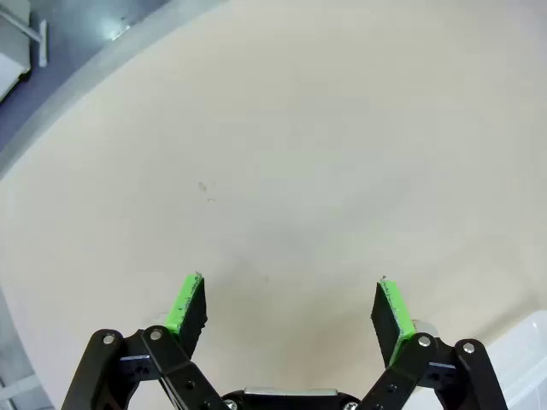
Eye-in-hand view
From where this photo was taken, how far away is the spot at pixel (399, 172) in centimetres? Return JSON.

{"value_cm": 23.1}

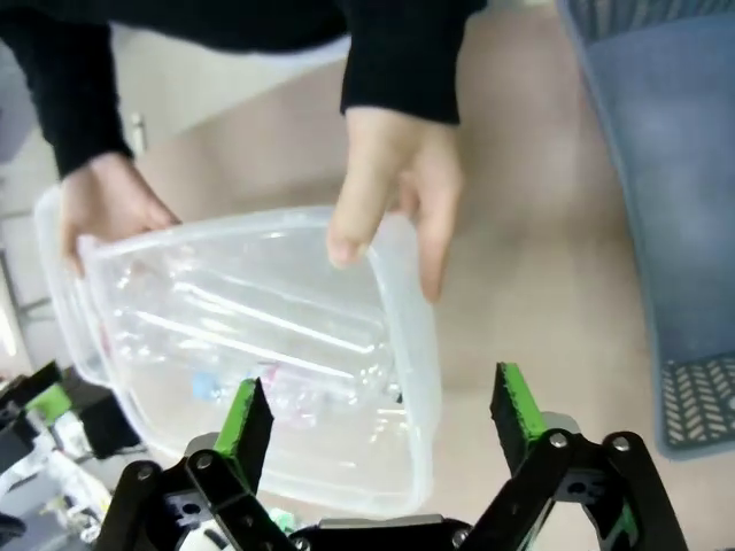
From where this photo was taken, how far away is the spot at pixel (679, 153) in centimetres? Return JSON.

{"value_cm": 25.5}

